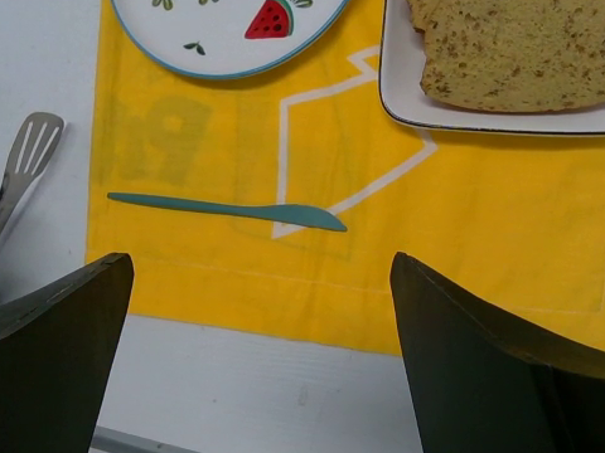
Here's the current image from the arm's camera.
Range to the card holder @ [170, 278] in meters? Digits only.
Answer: no card holder visible
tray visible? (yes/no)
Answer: yes
